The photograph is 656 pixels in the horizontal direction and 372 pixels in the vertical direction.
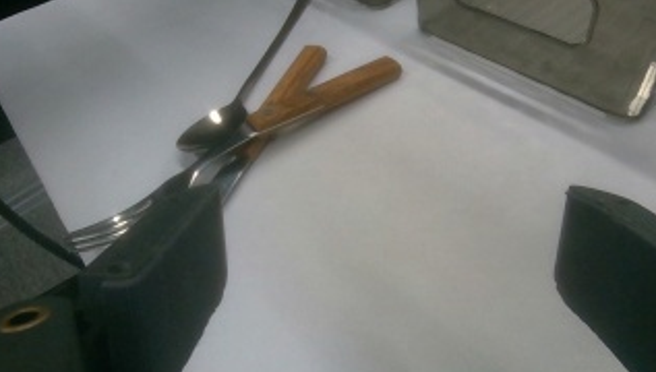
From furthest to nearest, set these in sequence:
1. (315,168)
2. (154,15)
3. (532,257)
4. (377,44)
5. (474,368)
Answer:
(154,15) → (377,44) → (315,168) → (532,257) → (474,368)

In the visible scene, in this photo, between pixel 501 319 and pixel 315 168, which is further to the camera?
pixel 315 168

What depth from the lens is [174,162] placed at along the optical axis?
25.8 cm

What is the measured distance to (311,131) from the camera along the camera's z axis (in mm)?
256

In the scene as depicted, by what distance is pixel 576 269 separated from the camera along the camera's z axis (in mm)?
90

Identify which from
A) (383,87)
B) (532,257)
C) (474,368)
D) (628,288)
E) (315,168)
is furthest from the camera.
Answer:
(383,87)

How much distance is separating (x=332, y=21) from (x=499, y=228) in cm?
20.6

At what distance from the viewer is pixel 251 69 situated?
12.05 inches

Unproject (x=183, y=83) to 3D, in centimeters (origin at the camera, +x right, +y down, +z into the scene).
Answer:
(-9.7, -6.9, 30.6)

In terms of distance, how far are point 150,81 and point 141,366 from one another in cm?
28.3

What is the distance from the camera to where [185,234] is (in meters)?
0.079

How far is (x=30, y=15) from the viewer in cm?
41.0

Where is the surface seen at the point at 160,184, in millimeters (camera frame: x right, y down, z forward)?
(-91, -1, 248)

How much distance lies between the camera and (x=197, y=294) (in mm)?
85

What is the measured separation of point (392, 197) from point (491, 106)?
0.083 m

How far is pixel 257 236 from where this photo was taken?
215mm

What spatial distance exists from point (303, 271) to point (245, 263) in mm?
28

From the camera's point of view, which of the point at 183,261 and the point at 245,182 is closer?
the point at 183,261

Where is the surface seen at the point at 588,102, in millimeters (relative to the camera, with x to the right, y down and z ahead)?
(137, -44, 228)

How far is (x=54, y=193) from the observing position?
25.7 centimetres

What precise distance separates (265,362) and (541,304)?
4.29 inches

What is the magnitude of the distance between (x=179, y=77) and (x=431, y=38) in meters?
0.173
